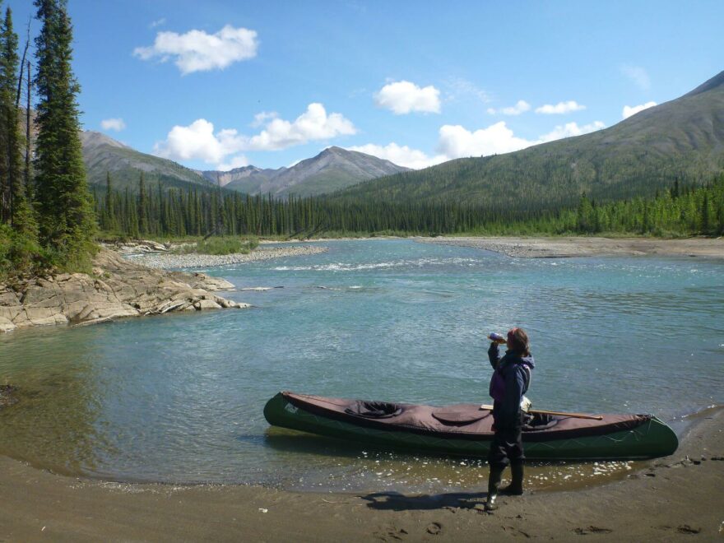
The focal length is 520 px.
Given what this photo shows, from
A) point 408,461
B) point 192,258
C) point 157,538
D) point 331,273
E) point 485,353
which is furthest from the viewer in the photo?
point 192,258

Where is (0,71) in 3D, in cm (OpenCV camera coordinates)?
(-2169, -1197, 3109)

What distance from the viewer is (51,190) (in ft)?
95.2

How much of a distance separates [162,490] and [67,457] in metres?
2.70

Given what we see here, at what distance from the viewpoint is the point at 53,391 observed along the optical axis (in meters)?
13.5

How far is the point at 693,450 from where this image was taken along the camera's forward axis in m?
8.53

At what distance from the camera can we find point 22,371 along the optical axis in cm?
1547

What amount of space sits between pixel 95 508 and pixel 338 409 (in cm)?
411

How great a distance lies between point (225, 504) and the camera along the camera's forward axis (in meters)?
7.06

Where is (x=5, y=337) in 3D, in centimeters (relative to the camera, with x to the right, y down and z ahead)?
(-1414, 262, 2055)

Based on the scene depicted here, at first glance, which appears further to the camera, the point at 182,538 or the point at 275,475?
the point at 275,475

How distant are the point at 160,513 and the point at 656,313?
72.3 ft

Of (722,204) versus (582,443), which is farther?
(722,204)

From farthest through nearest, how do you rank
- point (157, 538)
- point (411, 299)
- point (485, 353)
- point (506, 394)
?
point (411, 299), point (485, 353), point (506, 394), point (157, 538)

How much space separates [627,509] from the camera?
666 centimetres

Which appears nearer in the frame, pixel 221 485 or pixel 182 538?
pixel 182 538

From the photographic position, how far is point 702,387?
12.2 m

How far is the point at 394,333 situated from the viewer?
2027 cm

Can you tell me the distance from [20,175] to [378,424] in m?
31.5

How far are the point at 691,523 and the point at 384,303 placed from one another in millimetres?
22082

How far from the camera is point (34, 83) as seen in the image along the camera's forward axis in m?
31.5

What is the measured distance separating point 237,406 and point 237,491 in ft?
15.4

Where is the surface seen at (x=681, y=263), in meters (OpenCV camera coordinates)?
(28.17, -0.69, 45.69)
